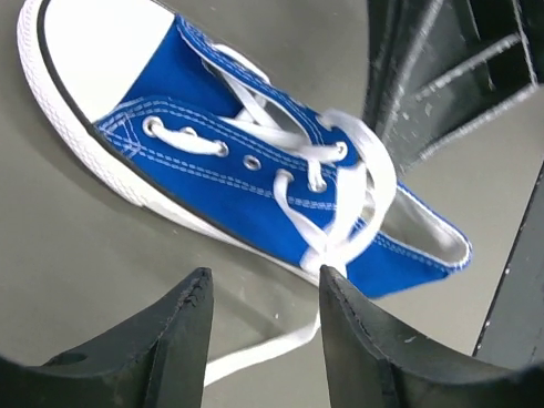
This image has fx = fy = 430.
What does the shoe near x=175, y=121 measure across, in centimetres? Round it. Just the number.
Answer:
8
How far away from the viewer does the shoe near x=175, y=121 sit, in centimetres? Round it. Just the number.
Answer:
20
